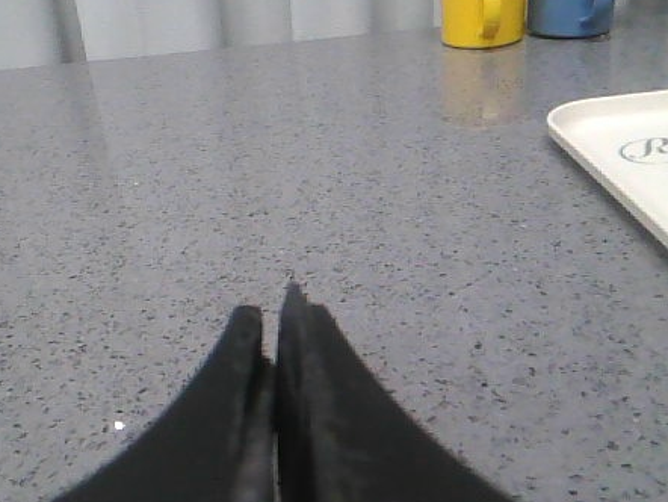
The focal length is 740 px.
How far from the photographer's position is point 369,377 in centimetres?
9.7

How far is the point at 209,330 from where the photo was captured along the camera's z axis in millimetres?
276

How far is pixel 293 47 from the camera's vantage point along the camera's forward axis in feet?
2.21

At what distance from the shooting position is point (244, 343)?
0.349ft

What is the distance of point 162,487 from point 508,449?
16.4 cm

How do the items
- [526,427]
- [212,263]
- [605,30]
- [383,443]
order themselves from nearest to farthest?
[383,443]
[526,427]
[212,263]
[605,30]

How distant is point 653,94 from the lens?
430 millimetres

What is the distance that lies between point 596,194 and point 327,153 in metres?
0.15

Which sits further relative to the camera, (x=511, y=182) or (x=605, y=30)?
(x=605, y=30)

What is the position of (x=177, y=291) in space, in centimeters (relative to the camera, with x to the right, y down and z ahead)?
(-6.4, 1.6, 30.2)

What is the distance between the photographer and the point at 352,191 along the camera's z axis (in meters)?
0.38

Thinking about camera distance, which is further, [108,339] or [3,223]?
[3,223]

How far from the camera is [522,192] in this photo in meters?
0.36

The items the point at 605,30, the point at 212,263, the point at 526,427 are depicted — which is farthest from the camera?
the point at 605,30

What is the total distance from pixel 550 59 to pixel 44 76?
434mm

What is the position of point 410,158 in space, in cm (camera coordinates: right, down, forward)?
(4.2, -5.1, 41.0)

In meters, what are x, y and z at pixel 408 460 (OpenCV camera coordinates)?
(0.007, 0.021, 0.077)

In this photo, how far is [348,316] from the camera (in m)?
0.28

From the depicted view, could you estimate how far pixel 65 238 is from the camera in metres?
0.35

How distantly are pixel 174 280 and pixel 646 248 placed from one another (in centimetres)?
19.1

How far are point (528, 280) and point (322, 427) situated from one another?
22.2 cm

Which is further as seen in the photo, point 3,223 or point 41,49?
point 41,49
